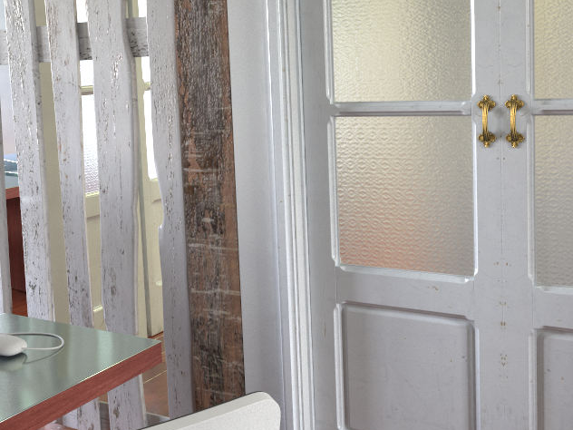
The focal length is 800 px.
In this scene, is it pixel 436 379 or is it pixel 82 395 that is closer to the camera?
pixel 82 395

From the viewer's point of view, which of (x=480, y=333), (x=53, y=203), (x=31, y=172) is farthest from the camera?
(x=53, y=203)

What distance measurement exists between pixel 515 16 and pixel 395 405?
1036 millimetres

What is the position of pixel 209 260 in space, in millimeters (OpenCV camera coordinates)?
(-220, 130, 2308)

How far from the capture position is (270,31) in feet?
6.73

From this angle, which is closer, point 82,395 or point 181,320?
point 82,395

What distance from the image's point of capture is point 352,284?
84.5 inches

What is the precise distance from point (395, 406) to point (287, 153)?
0.72 metres

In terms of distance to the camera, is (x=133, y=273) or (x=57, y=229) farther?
(x=57, y=229)

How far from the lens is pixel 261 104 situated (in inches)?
83.9

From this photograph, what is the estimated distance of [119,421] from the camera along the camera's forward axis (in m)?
2.66

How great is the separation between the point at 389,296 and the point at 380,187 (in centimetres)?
28

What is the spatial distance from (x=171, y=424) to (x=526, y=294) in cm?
136

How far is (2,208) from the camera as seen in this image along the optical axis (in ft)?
9.13

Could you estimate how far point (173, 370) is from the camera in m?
2.51

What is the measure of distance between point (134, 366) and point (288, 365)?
0.82 m

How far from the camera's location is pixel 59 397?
1.29m

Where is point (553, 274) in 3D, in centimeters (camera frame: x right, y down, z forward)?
(62, 14, 190)

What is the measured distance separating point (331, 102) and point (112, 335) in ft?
2.88

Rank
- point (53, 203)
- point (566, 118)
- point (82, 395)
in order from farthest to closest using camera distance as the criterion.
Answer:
point (53, 203) > point (566, 118) > point (82, 395)

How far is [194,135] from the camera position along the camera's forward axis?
226cm

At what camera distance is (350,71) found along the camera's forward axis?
2054 millimetres

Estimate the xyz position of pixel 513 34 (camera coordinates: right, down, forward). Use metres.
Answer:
(0.52, -0.41, 1.82)
